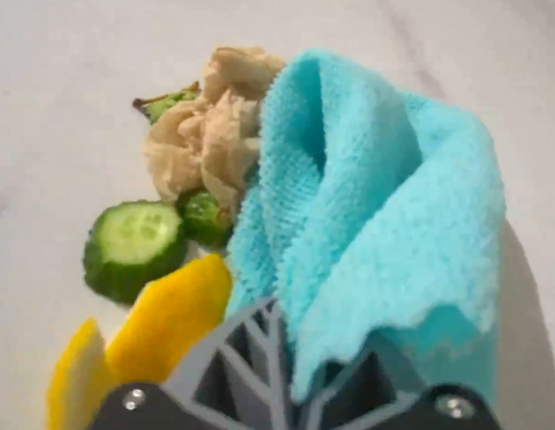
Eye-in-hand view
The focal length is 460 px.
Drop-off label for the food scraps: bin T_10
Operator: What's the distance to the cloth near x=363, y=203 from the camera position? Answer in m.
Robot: 0.102
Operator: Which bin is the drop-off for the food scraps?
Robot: The food scraps go in bin T_10.
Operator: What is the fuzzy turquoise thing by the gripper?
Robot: A cloth
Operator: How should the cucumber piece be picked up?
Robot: Grip it gently by its sides so the soft flesh isn't crushed.
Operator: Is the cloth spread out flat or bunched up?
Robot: It is bunched up in loose folds.
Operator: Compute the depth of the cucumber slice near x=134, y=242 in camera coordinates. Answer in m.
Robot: 0.117
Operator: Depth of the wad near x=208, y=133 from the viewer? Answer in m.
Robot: 0.128
